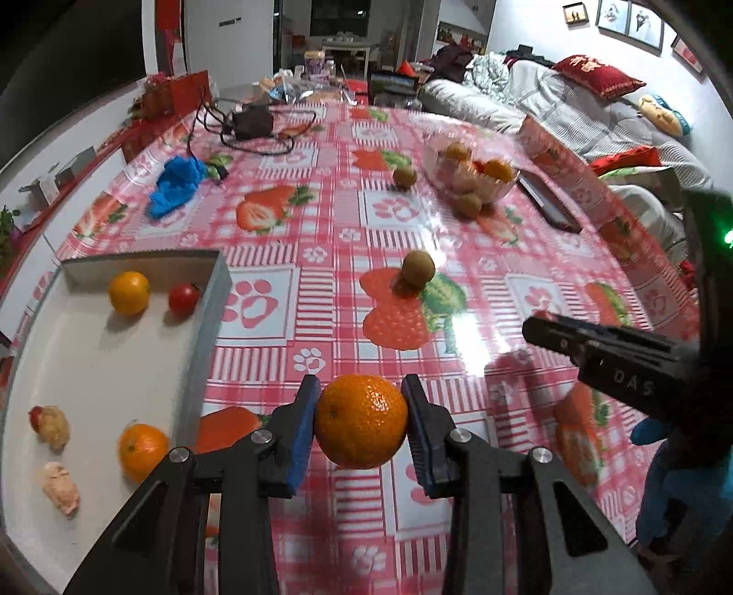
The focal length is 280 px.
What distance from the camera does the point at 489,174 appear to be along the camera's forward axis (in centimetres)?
27.7

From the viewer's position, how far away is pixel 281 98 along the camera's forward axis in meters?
0.731

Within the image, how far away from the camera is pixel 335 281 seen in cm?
21.2

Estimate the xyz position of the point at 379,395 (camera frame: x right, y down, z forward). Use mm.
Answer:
(7, 28, 93)

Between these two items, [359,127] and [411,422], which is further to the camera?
[359,127]

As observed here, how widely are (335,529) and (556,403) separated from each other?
174 mm

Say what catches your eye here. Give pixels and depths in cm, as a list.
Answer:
- orange (361, 421): 8.5 cm

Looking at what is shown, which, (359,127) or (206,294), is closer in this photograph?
(206,294)

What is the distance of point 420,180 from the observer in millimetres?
323

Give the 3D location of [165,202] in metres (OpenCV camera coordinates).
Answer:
(-0.227, -0.128, 0.252)

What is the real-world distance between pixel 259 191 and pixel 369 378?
0.871ft

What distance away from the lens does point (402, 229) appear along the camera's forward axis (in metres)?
0.258

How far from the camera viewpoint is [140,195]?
278mm

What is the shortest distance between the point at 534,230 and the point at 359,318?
260 millimetres

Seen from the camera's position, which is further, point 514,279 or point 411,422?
point 514,279

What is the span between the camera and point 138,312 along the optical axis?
0.169m

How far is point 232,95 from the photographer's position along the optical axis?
2581 mm

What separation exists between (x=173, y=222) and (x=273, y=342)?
198mm
